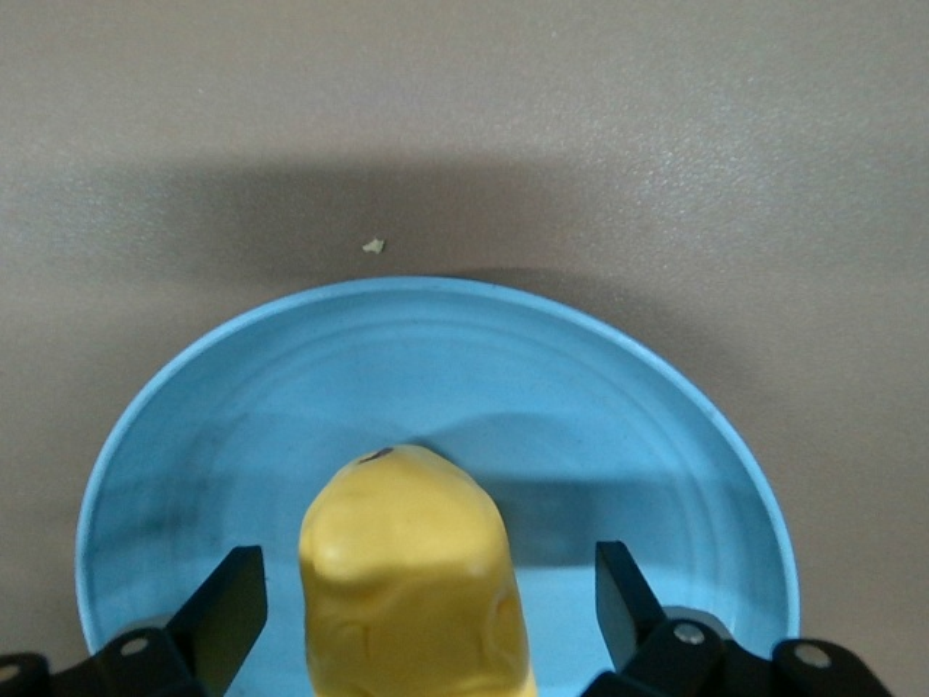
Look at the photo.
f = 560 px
**If this image were a map with north pointing down, which of the potato located at x=410, y=574 or the pale crumb located at x=373, y=246 would lie further north?**
the potato

**Would the blue plate located at x=608, y=394 sit on the left once the photo is rotated through 180 degrees?**
yes

**After turning the picture upside down, would the potato located at x=410, y=574 end up nearer the top edge than the pale crumb located at x=373, y=246?**
yes

